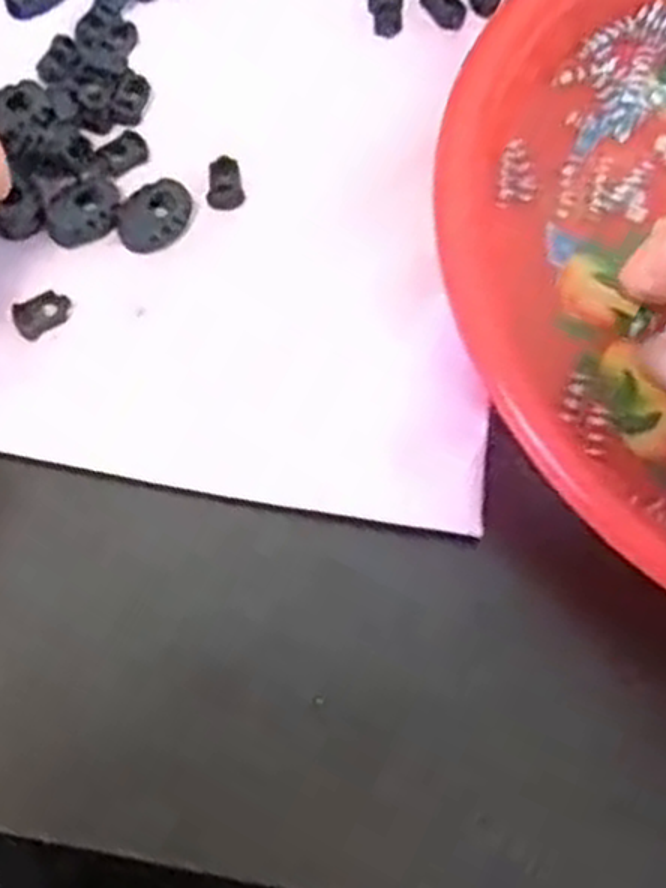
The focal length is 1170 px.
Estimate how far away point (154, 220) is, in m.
0.324
